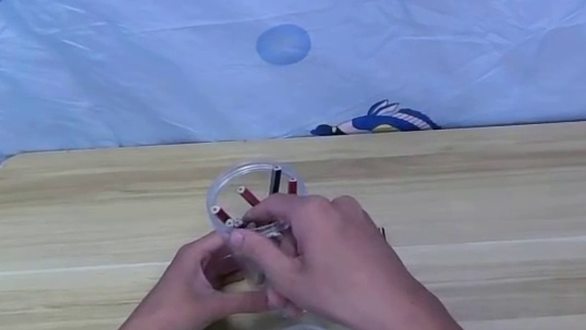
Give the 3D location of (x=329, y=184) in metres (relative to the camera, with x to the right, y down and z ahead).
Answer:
(0.044, 0.025, 0.596)

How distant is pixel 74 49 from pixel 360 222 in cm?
39.8

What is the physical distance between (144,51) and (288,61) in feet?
0.48

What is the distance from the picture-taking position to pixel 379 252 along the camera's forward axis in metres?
0.30

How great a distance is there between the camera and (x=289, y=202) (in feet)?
1.06

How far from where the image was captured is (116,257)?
1.883ft

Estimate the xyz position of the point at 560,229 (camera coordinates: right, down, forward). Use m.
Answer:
(0.290, 0.079, 0.513)

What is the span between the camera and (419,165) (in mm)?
601

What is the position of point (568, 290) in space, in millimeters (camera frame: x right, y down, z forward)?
(275, 140, 472)

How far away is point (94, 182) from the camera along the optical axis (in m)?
0.66

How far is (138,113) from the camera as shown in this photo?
25.35 inches

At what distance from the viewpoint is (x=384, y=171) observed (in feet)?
1.99

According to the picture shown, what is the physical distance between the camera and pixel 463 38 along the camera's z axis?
1.737 ft

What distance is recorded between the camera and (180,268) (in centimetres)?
45.6
